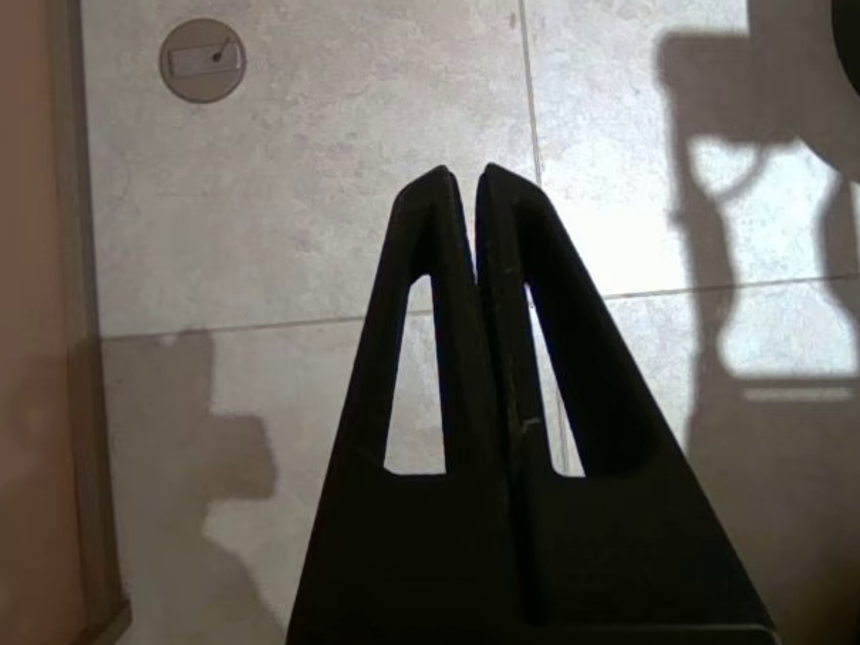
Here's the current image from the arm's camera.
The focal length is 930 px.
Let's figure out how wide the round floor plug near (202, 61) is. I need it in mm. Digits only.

60

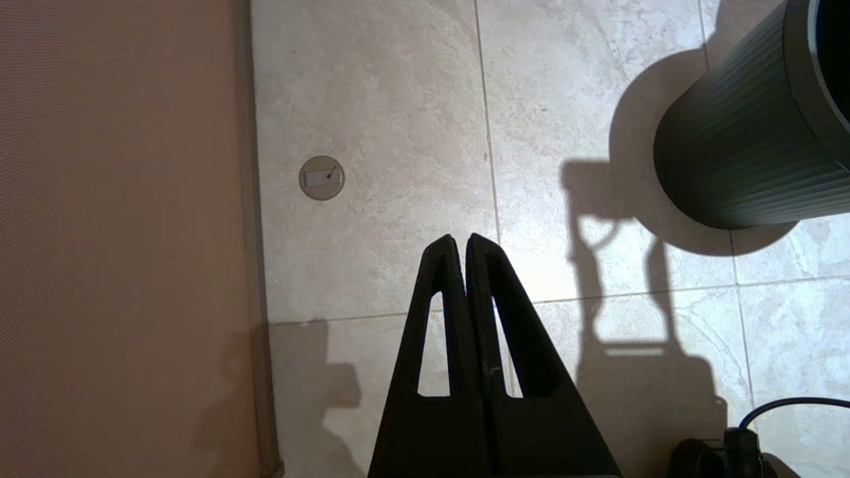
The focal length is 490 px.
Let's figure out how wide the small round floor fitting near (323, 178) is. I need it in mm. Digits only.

60

